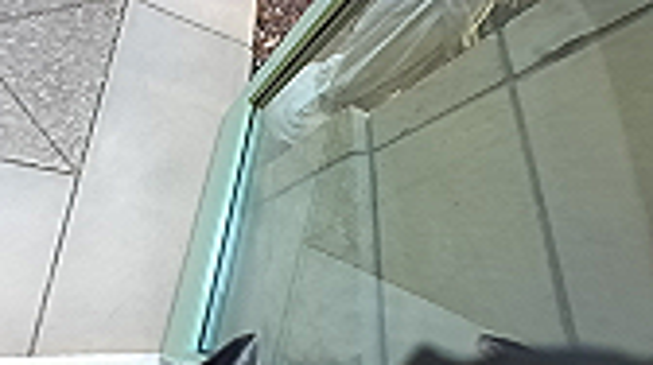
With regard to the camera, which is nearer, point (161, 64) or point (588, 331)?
point (588, 331)

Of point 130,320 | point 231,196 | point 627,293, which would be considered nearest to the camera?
point 627,293

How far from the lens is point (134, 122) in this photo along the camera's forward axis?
1.073 m

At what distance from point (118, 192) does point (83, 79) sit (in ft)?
1.157

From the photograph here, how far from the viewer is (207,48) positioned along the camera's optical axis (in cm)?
124.8

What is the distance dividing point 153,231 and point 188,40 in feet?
2.196

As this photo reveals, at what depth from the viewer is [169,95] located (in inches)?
45.06

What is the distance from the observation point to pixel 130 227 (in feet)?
3.280

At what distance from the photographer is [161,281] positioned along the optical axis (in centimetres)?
98.9

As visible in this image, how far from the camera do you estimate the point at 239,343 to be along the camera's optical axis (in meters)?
0.123

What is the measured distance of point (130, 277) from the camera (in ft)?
3.371

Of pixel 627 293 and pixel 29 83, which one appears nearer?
pixel 627 293

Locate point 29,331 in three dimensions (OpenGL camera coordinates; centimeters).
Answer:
(-82.0, -41.6, -97.2)

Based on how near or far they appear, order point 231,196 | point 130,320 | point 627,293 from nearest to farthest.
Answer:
1. point 627,293
2. point 231,196
3. point 130,320

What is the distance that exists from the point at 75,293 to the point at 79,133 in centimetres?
47.2

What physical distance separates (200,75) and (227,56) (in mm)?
136

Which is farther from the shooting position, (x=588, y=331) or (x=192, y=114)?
(x=192, y=114)

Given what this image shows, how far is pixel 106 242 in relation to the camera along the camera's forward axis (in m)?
1.001

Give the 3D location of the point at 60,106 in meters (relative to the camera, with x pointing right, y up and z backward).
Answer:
(-0.745, 0.214, -0.987)

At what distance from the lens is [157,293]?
3.256ft

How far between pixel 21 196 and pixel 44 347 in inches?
16.81

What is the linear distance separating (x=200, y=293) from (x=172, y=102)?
0.627 metres

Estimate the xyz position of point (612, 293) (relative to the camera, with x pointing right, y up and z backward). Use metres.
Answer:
(0.164, -0.063, -0.200)
